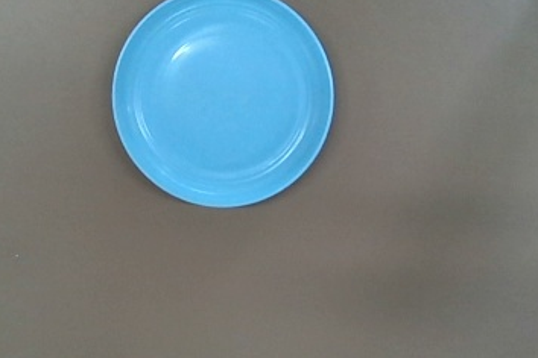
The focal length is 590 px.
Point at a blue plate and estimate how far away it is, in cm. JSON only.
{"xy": [224, 84], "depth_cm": 54.4}
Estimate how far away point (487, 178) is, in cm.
55.9
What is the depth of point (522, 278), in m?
0.57
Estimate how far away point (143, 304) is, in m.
0.59
